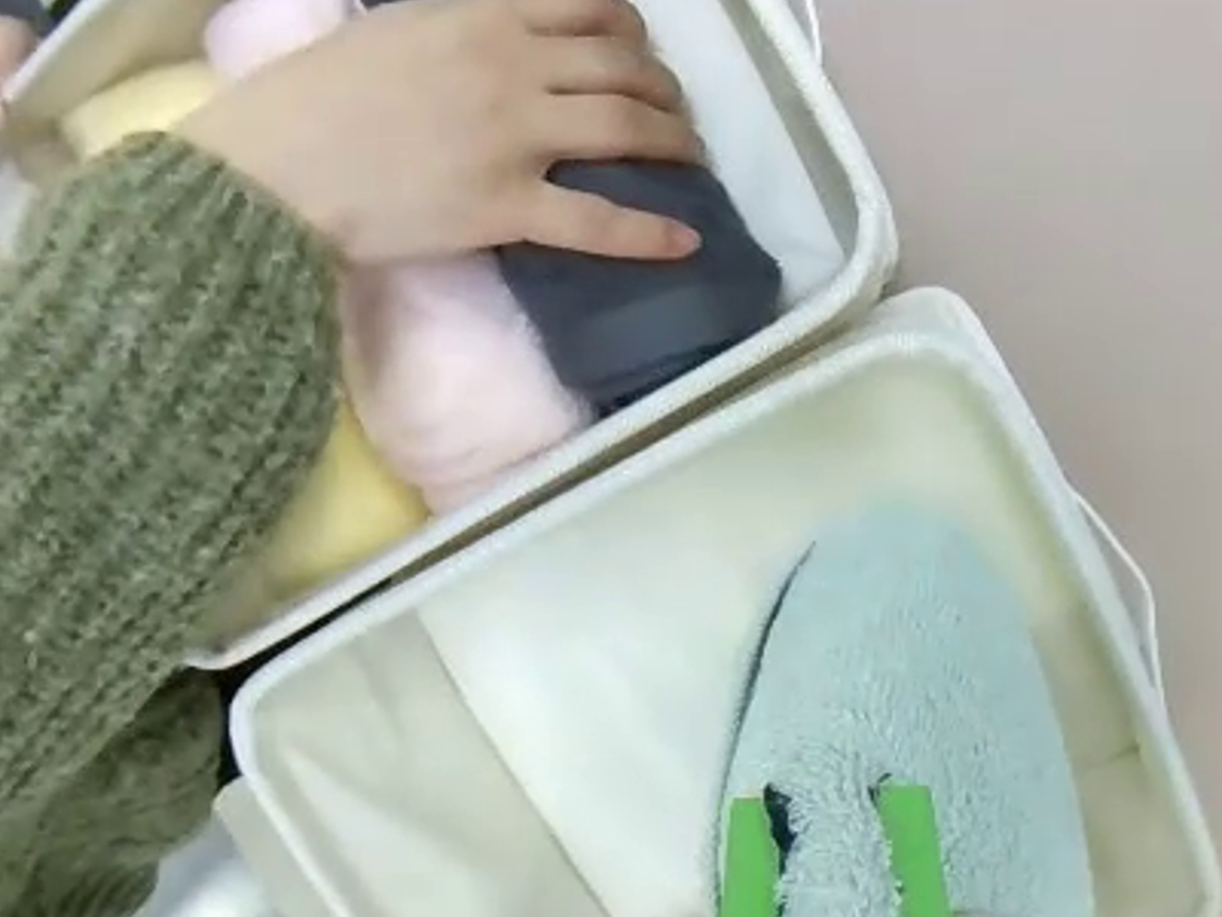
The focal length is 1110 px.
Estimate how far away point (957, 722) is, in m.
0.17
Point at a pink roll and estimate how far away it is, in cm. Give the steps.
Position in the image: (459, 395)
Edge pixels: (362, 420), (525, 316)
Size in the image = √((525 - 362)² + (420 - 316)²) = 193 px
True size ≈ 6.9 cm
Distance from the camera = focal length · true size / size in the image = 1110 · 6.9 / 193 = 39.7 cm
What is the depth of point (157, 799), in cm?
41.3
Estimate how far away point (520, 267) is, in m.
0.36
